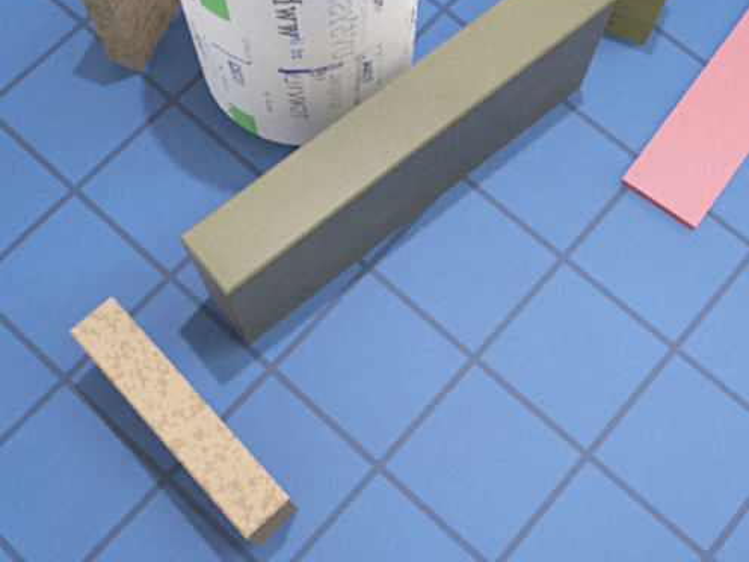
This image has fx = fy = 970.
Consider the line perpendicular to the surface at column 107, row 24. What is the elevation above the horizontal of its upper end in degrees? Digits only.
0
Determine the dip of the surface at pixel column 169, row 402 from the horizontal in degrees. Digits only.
0
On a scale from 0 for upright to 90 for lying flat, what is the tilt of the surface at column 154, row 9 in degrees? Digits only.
0
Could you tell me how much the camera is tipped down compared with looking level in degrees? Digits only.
72
